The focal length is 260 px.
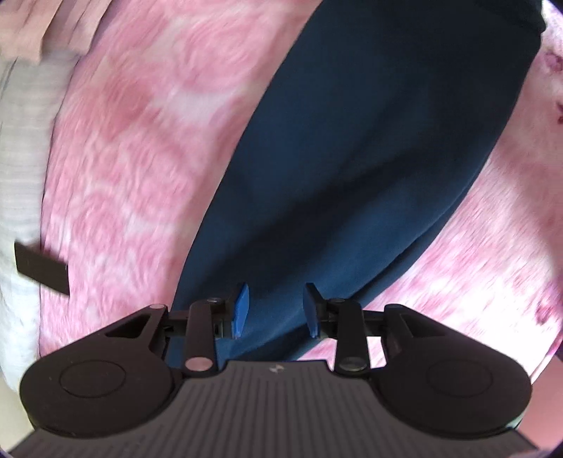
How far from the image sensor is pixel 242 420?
45 mm

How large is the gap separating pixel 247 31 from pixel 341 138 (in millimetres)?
157

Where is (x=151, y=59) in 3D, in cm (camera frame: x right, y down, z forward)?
(-16.2, -22.1, 24.6)

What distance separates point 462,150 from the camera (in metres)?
0.16

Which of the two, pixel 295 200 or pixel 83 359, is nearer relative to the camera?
pixel 83 359

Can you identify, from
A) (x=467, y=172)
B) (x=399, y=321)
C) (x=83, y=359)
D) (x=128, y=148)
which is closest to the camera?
(x=83, y=359)

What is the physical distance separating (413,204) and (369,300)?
8.6 cm

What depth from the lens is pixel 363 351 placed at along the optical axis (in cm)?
6.6

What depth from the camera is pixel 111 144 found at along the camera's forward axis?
0.28m

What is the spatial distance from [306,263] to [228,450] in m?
0.17

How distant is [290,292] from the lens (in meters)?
0.21

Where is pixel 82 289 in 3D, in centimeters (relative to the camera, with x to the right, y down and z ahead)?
(-32.7, 9.3, 33.5)

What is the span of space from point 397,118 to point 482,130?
0.256ft

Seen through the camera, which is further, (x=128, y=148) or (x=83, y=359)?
(x=128, y=148)

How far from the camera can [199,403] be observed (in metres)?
0.05

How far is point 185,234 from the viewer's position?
0.26 meters

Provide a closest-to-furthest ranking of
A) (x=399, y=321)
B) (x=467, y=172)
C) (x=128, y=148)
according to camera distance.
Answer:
(x=399, y=321) < (x=467, y=172) < (x=128, y=148)

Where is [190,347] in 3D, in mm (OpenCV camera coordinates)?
(-26, 33, 68)

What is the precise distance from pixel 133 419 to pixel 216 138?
23.7 centimetres

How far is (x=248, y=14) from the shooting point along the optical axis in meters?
0.21

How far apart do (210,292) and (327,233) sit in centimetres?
12.3

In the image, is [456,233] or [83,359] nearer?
[83,359]

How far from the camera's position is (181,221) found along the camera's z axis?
10.07 inches
